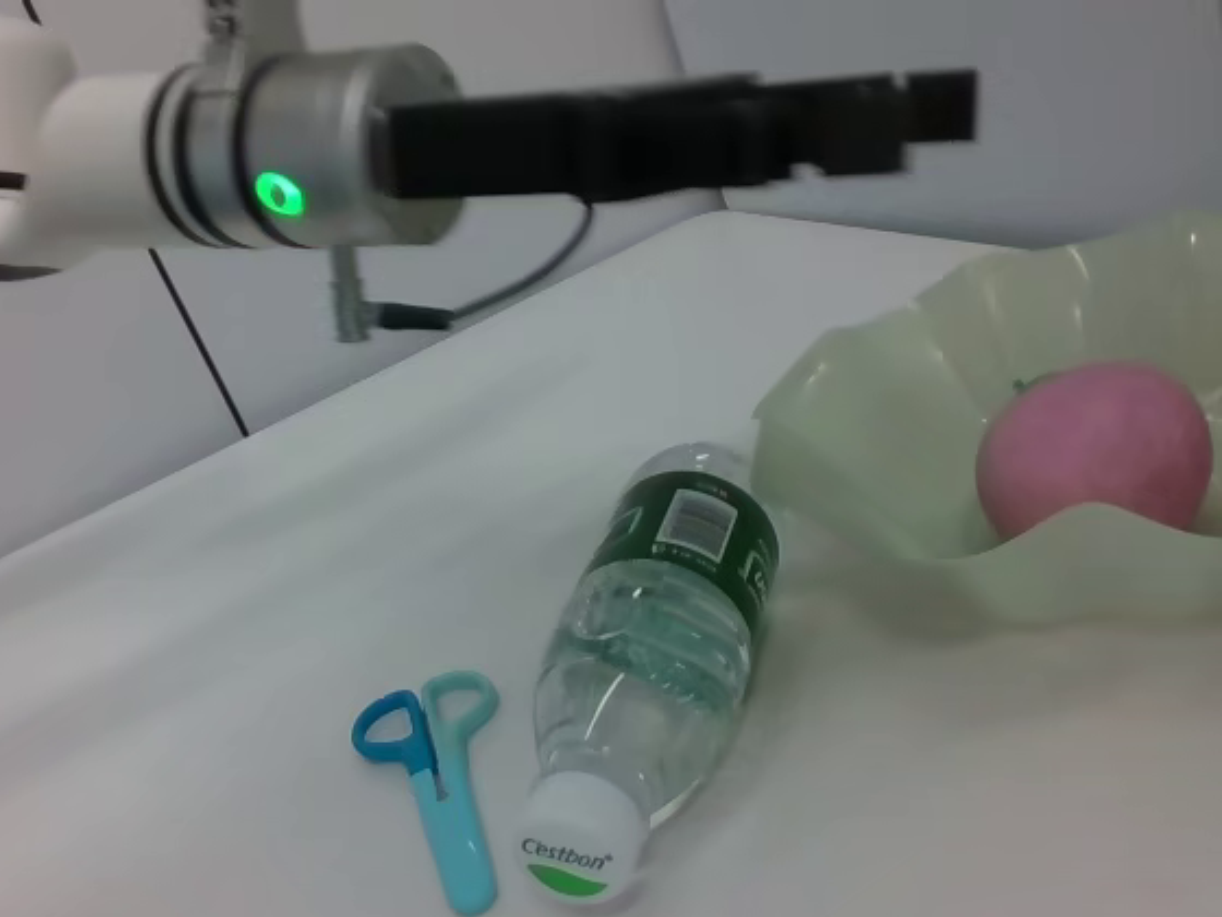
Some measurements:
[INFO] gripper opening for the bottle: 2.3 inches
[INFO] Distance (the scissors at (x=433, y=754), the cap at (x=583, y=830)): 4.7 inches
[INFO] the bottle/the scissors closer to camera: The bottle
